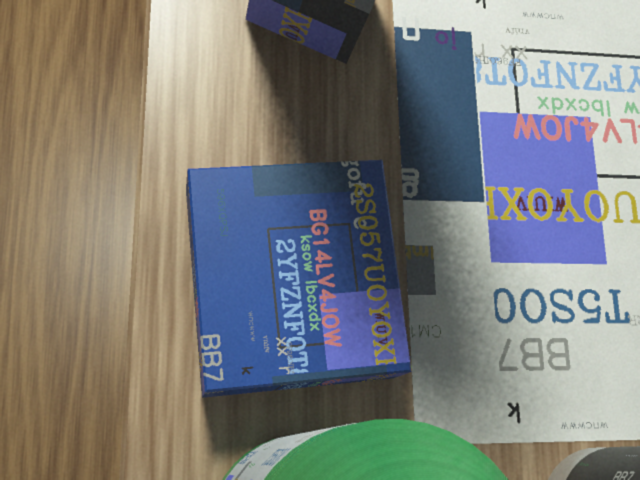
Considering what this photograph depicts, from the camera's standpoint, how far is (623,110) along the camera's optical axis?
1.204 ft

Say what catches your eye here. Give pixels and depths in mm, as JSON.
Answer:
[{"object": "box", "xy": [294, 276], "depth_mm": 295}]

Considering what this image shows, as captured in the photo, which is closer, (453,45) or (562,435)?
(562,435)

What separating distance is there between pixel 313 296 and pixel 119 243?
2.571 ft

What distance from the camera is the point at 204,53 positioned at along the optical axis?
33.9cm

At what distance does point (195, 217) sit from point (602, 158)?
0.589 feet

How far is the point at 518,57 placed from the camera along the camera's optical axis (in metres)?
0.36

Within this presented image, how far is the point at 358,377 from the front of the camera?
0.29 metres

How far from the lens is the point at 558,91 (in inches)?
14.32

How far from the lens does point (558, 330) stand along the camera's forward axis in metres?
0.34

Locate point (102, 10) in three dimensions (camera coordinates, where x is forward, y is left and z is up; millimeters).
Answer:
(1112, 289, 305)

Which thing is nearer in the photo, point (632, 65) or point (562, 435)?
point (562, 435)

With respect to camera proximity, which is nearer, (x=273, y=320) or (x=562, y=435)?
(x=273, y=320)

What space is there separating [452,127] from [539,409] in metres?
0.12

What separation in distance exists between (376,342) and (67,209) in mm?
818

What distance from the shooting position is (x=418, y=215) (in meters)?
0.34

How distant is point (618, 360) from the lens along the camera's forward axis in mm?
337

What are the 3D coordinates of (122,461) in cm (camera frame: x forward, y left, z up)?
(29.5, 7.0, -7.8)
